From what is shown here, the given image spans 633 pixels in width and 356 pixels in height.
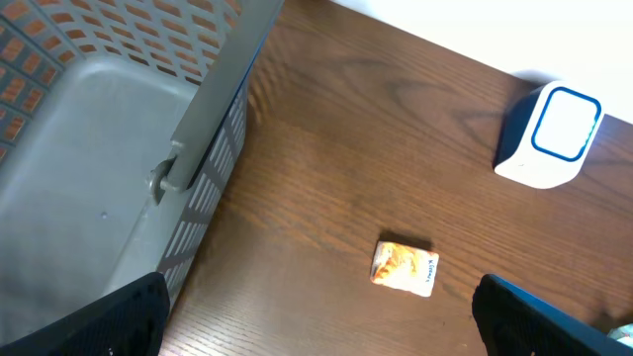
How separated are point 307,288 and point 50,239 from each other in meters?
0.302

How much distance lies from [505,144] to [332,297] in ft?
1.057

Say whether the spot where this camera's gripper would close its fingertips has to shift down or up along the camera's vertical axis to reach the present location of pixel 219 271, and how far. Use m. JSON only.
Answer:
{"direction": "down", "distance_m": 0.082}

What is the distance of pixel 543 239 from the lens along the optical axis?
454 mm

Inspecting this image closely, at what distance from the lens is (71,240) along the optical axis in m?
0.365

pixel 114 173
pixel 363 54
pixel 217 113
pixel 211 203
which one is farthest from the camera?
pixel 363 54

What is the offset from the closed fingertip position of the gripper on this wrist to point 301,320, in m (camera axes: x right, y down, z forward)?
(-0.022, 0.143, 0.302)

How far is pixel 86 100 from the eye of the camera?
398mm

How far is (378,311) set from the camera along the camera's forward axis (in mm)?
410

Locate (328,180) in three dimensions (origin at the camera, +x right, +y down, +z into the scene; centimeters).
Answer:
(1.3, 0.2, 43.7)

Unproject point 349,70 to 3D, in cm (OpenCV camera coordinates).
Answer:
(4.5, -15.9, 47.4)

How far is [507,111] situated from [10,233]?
0.673 metres

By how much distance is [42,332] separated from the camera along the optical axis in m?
0.061

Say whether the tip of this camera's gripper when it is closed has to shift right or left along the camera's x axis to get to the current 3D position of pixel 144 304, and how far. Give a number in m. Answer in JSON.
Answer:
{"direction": "left", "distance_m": 0.047}

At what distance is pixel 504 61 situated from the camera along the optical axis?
1.591ft

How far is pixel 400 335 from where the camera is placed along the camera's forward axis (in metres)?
0.407

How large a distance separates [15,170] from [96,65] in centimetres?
15.5

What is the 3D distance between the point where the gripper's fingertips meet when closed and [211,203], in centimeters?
26.2

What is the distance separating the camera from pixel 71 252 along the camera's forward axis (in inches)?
14.28

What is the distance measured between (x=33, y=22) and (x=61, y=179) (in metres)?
0.170

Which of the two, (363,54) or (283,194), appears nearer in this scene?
(283,194)

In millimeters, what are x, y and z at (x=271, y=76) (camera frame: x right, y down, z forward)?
(-68, -146, 458)

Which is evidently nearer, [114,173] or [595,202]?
[114,173]

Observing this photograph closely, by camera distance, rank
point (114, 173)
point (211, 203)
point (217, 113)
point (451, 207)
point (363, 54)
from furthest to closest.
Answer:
point (363, 54) > point (451, 207) > point (114, 173) > point (211, 203) > point (217, 113)

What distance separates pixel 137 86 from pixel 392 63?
35.5 centimetres

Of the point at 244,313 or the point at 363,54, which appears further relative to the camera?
the point at 363,54

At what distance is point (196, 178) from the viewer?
0.490ft
